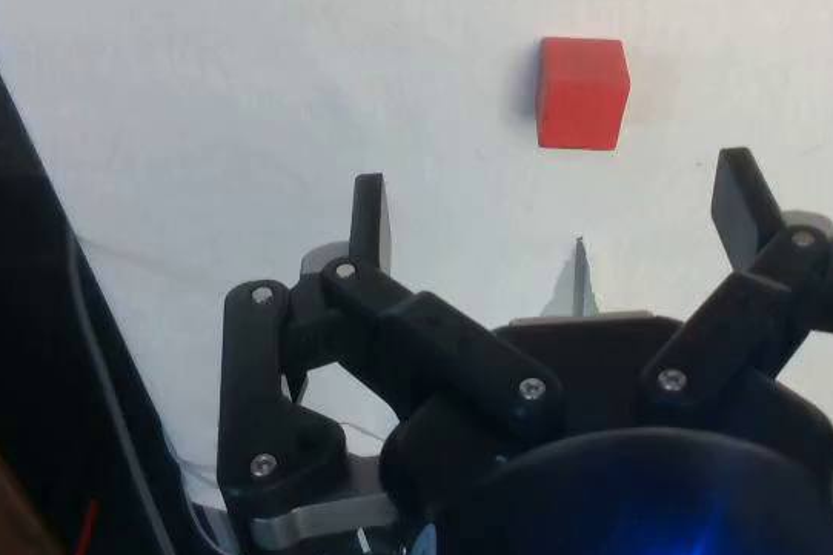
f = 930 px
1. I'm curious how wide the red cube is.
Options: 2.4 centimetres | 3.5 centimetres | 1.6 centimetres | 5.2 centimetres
5.2 centimetres
